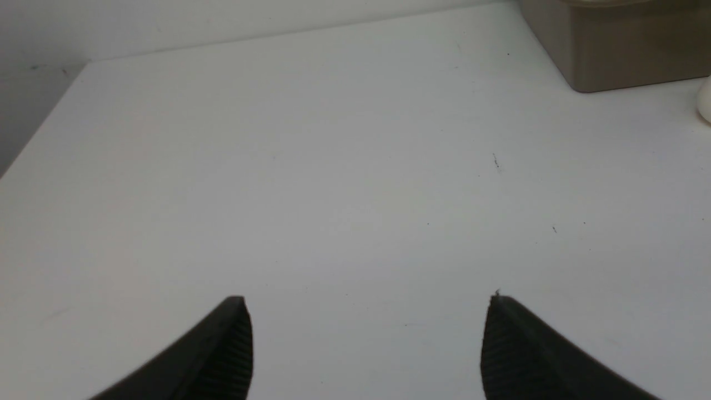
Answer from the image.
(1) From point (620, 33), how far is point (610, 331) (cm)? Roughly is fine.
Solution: Around 21 cm
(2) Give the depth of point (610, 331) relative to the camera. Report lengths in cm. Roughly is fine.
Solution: Around 25 cm
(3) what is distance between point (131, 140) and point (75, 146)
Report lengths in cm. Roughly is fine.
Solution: Around 5 cm
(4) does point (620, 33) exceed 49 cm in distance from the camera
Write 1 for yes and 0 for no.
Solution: 0
